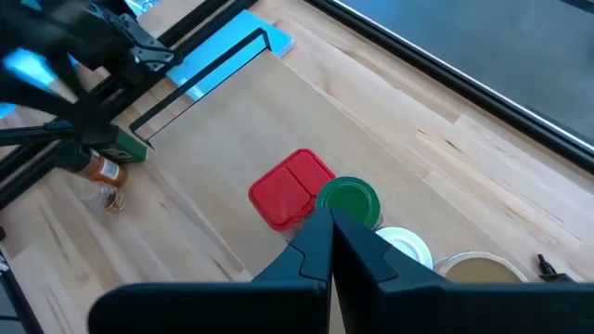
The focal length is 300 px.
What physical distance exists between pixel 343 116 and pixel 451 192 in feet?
0.731

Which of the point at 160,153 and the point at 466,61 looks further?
the point at 466,61

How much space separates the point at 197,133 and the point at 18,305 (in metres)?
0.415

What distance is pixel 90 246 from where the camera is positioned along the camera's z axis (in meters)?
0.486

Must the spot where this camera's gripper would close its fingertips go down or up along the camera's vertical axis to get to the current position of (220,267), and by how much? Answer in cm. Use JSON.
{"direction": "down", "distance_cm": 13.0}

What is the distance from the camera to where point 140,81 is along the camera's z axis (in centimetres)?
58.0

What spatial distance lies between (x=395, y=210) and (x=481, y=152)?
0.837ft

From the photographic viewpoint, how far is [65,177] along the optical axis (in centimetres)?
54.2

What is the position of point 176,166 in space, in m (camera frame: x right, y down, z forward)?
(-0.149, -0.002, 0.356)

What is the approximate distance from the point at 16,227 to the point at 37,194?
6.2cm

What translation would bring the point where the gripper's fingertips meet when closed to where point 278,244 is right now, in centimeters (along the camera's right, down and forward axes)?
(-3.5, 5.9, 19.8)

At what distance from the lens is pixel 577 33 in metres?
1.434

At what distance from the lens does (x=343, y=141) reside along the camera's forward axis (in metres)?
0.343

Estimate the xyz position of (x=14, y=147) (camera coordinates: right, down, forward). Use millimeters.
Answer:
(-543, -40, 561)

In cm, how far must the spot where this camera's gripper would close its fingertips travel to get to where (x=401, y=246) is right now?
10.5

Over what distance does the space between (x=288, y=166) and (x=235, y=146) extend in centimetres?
12.8

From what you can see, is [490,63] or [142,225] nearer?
[142,225]

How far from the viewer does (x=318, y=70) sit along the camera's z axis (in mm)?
565

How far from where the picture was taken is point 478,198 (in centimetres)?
44.5

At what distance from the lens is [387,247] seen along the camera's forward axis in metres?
0.074

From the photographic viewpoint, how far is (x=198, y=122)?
1.230 ft

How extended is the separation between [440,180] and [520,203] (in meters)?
0.113

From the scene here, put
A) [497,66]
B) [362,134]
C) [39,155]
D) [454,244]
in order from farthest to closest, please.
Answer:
[497,66]
[39,155]
[362,134]
[454,244]

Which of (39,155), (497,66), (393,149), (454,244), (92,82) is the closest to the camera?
(454,244)

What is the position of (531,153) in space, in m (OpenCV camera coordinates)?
(0.352, -0.023, 0.460)

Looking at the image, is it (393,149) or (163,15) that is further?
(163,15)

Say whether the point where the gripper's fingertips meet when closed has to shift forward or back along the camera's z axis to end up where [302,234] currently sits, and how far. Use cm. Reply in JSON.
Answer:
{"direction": "back", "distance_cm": 2.8}
